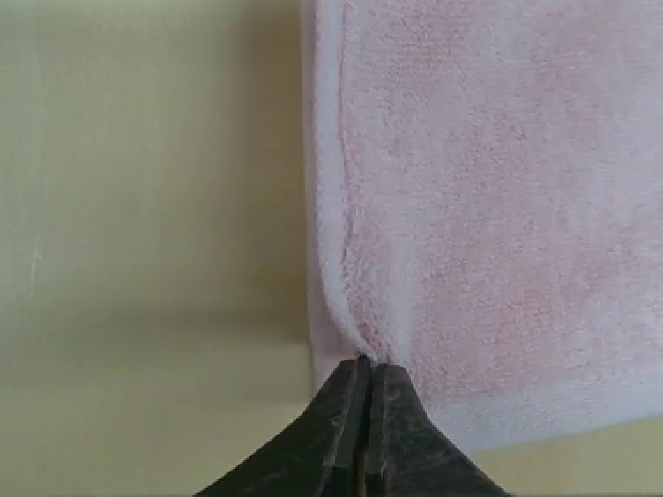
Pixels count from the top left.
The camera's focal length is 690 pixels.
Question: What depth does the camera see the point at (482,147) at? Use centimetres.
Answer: 16

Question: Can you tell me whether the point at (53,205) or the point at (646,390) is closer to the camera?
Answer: point at (53,205)

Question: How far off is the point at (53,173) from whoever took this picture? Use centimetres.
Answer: 16

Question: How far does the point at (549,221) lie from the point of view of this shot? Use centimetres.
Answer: 17

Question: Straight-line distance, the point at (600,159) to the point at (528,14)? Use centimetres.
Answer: 4

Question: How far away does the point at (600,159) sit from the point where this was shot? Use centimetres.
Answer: 17

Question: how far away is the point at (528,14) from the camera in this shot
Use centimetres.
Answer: 16

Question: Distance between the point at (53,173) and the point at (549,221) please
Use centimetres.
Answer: 12

